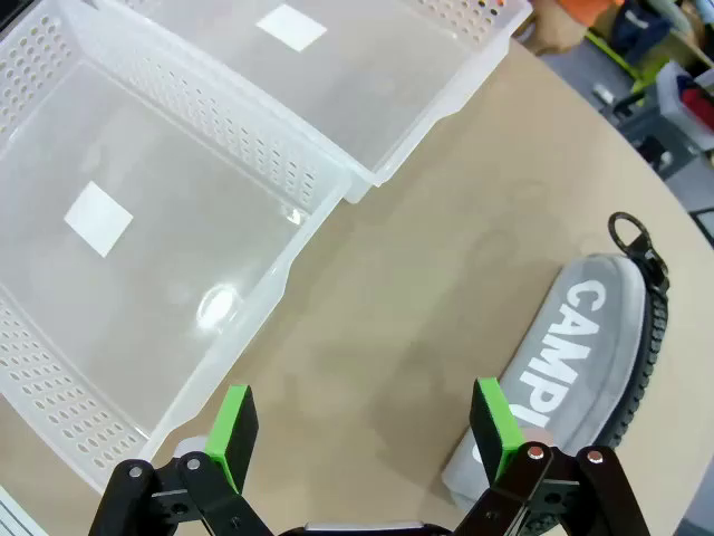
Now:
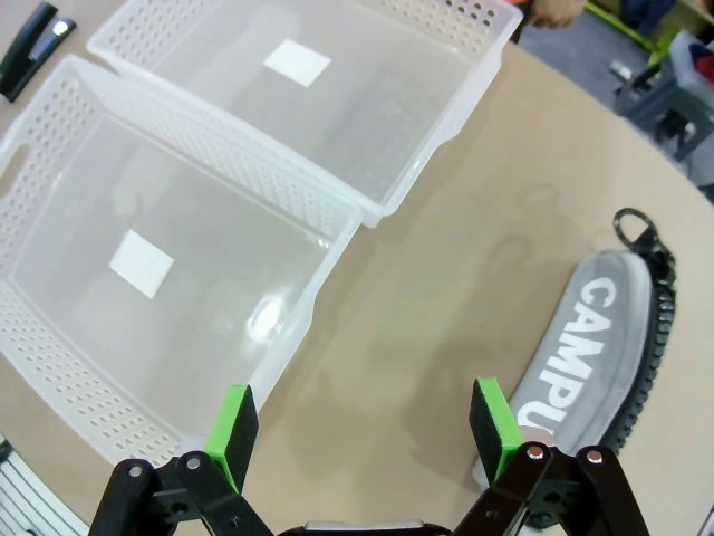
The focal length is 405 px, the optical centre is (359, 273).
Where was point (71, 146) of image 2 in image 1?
[42, 90]
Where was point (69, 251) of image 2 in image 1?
[24, 201]
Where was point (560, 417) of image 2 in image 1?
[543, 422]
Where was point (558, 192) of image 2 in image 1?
[548, 191]
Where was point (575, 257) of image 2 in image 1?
[560, 258]
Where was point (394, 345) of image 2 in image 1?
[366, 333]
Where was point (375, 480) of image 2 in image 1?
[335, 481]
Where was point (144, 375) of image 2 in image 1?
[88, 344]
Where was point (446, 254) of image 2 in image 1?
[430, 240]
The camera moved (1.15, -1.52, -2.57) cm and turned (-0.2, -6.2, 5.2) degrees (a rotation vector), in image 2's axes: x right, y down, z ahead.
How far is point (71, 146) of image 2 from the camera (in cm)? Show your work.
Same point in image 1: (42, 90)
Lens distortion: too large to triangulate
Depth: about 29.0 cm
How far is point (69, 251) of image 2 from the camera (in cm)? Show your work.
Same point in image 1: (24, 201)
Lens distortion: too large to triangulate
Depth: about 28.3 cm
